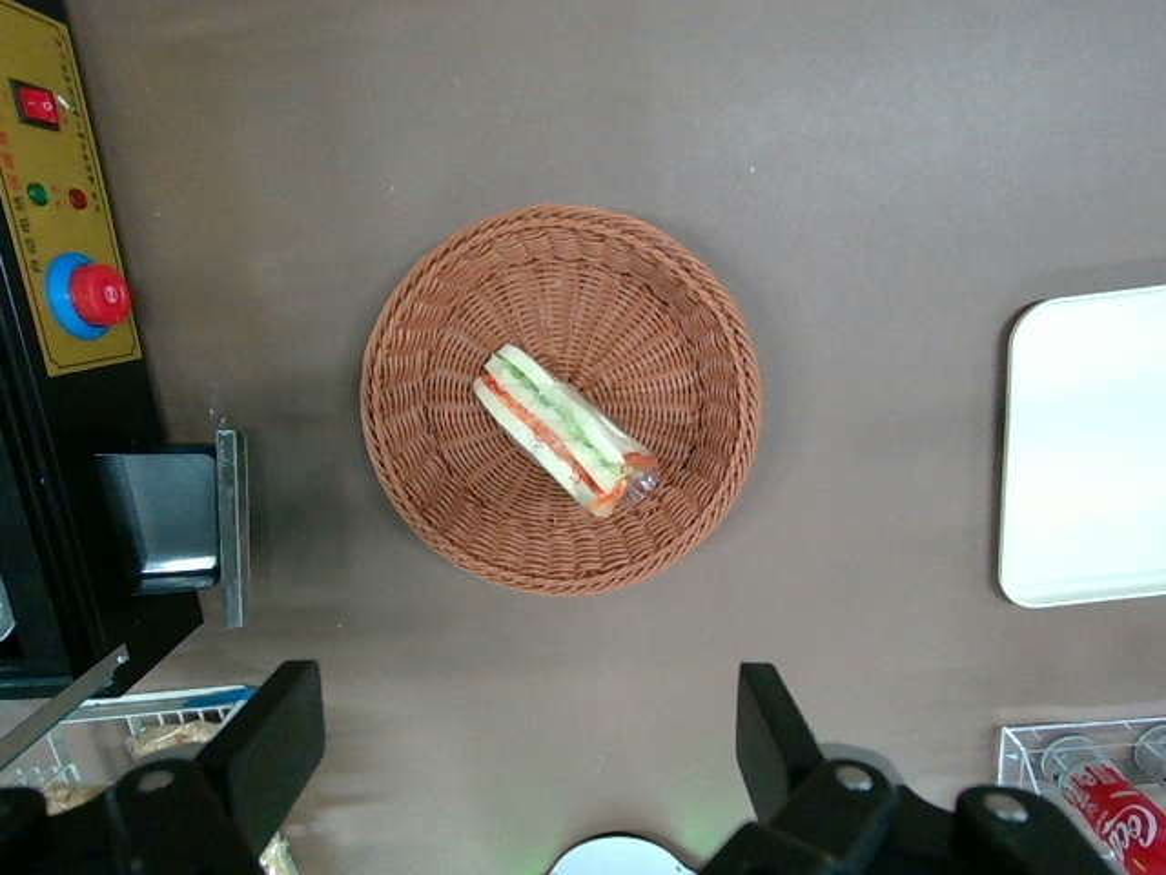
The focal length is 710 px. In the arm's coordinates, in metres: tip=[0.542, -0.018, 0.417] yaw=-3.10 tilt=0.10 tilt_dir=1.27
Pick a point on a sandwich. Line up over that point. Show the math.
Sandwich: at (567, 432)
Spot straight below the gripper: (585, 381)
Offset right in the image ~ -0.011 m
Offset up in the image ~ -0.022 m
Image right, in the arm's axes = (cos(yaw), sin(yaw)) = (cos(-3.10), sin(-3.10)) = (-0.999, -0.042)
Image up, in the arm's axes = (-sin(yaw), cos(yaw)) = (0.042, -0.999)
Move = offset right * image right + offset up * image up = -0.011 * (-0.999, -0.042) + (-0.022) * (0.042, -0.999) = (0.010, 0.022) m
Target = tip + move = (0.542, -0.018) + (0.010, 0.022) = (0.552, 0.004) m
Length of the move = sqrt(0.010**2 + 0.022**2) = 0.024 m
Lined up to begin with (within 0.02 m)? 0.024 >= 0.02, so no
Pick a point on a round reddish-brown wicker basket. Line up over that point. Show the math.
Round reddish-brown wicker basket: at (418, 345)
Spot straight below the gripper: (585, 381)
Offset right in the image ~ -0.127 m
Offset up in the image ~ 0.031 m
Image right, in the arm's axes = (cos(yaw), sin(yaw)) = (cos(-3.10), sin(-3.10)) = (-0.999, -0.042)
Image up, in the arm's axes = (-sin(yaw), cos(yaw)) = (0.042, -0.999)
Move = offset right * image right + offset up * image up = -0.127 * (-0.999, -0.042) + 0.031 * (0.042, -0.999) = (0.128, -0.026) m
Target = tip + move = (0.542, -0.018) + (0.128, -0.026) = (0.670, -0.044) m
Length of the move = sqrt(0.128**2 + (-0.026)**2) = 0.131 m
Lined up to begin with (within 0.02 m)? 0.131 >= 0.02, so no
